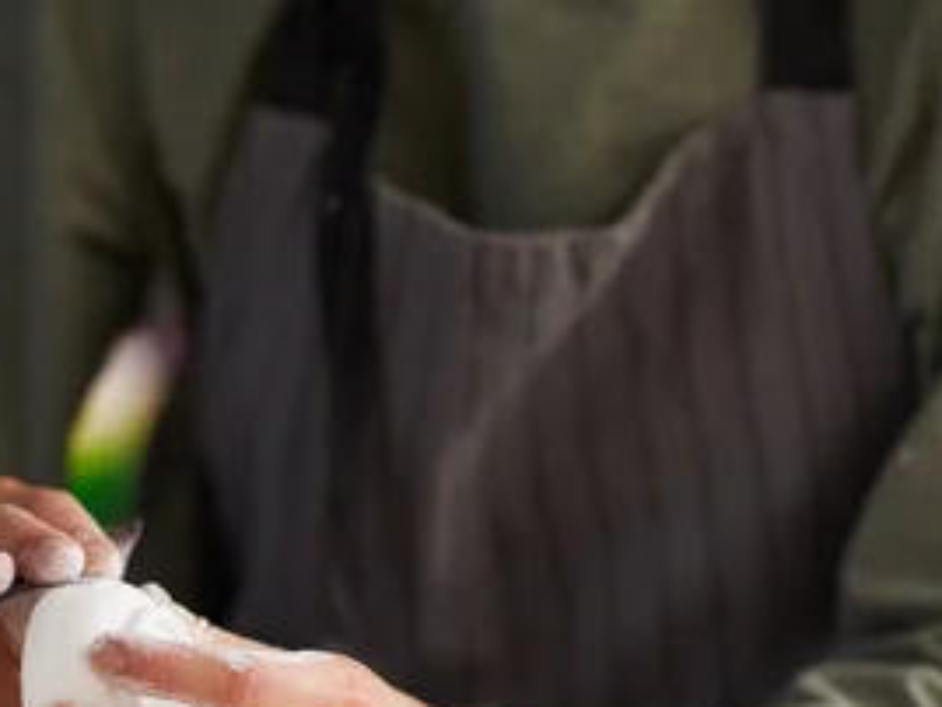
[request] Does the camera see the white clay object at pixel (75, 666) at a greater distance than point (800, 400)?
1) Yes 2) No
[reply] 2)
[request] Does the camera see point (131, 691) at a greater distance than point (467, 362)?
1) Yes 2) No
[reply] 2)
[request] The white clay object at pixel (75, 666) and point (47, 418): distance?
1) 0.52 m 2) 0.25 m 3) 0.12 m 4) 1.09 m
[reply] 1)
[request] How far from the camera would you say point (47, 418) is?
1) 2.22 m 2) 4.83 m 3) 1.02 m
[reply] 1)
